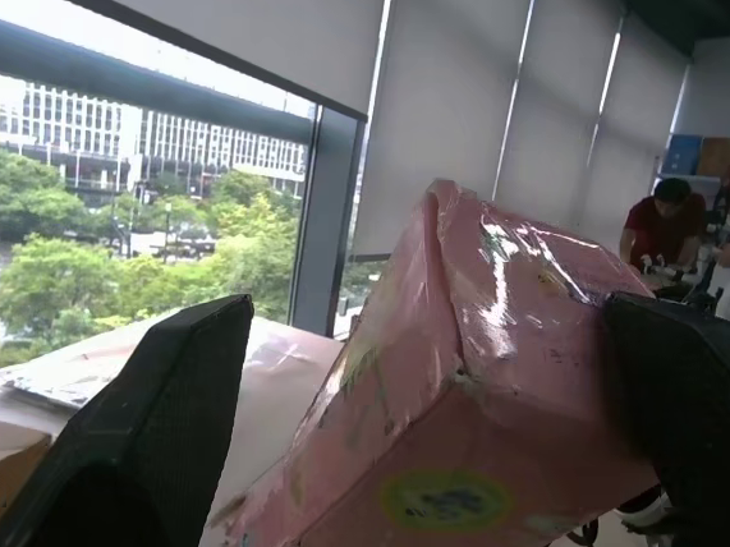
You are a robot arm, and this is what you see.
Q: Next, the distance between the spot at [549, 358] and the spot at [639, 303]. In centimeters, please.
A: 2.0 centimeters
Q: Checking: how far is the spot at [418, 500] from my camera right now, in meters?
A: 0.093 meters
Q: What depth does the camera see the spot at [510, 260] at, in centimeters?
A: 10.5 centimeters
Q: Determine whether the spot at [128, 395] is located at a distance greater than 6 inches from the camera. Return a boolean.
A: false
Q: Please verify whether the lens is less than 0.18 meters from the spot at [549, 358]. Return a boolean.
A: true
